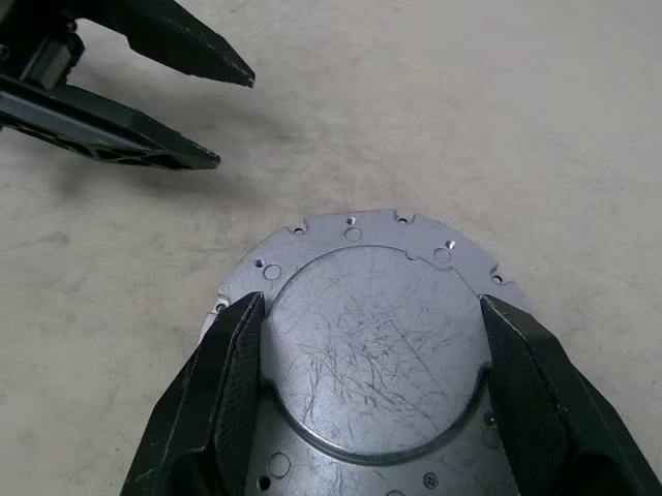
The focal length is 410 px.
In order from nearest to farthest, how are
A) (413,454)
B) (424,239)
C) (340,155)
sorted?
(413,454)
(424,239)
(340,155)

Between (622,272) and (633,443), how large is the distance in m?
0.086

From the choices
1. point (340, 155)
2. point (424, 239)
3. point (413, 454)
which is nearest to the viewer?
point (413, 454)

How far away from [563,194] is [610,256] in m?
0.027

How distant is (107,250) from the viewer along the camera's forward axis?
129 millimetres

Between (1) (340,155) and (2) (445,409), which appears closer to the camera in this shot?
(2) (445,409)

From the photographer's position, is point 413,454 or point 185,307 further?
point 185,307

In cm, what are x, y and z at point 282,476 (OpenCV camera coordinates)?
(-0.9, 4.7, 8.4)

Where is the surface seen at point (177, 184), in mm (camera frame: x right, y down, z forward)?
(-51, -22, 142)

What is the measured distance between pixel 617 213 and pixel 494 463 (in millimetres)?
106

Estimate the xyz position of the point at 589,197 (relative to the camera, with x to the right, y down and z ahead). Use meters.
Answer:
(0.095, -0.018, 0.146)

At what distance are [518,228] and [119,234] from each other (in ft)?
0.436

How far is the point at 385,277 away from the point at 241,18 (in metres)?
0.160

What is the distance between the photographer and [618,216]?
0.465 ft

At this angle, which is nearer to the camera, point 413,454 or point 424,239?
point 413,454

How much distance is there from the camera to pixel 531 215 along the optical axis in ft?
0.466

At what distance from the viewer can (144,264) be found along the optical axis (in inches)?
4.97

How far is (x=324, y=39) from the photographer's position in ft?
0.632

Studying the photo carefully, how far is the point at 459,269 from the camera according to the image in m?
0.110

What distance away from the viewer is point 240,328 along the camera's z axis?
3.39 inches

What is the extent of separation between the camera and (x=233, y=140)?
6.10 inches

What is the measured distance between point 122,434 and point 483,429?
85mm

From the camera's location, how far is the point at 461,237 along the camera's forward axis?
0.116 metres
